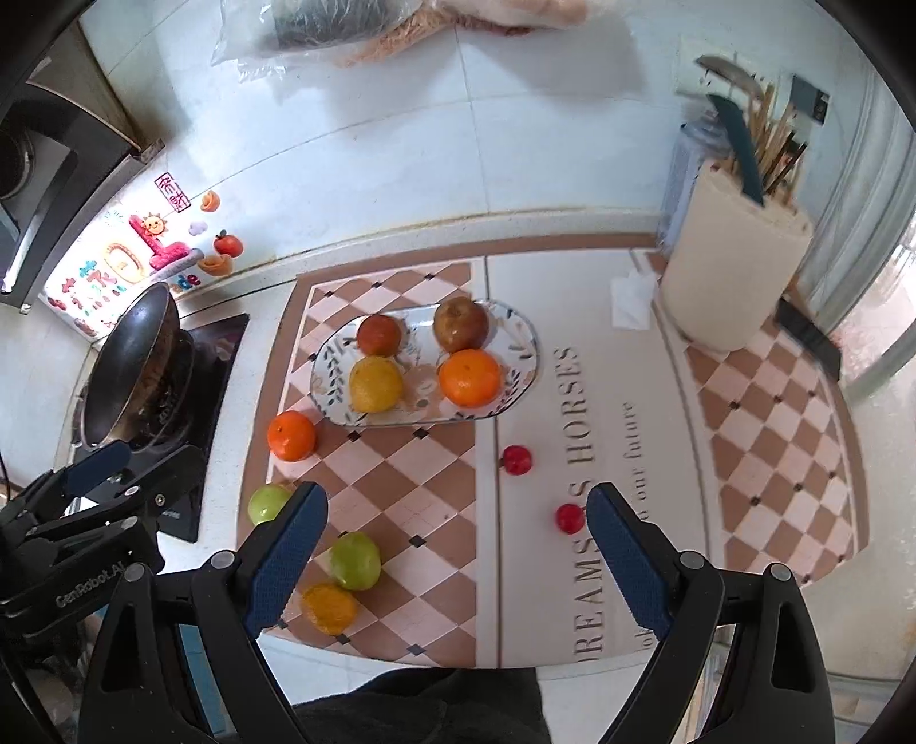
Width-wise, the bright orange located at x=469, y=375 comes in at 6.4 cm.
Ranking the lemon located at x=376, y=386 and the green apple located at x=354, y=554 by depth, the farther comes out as the lemon.
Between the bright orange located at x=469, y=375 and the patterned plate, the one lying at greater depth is the patterned plate.
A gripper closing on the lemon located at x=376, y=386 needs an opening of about 5.7 cm.
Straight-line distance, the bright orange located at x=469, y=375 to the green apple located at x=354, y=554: 20.7 cm.
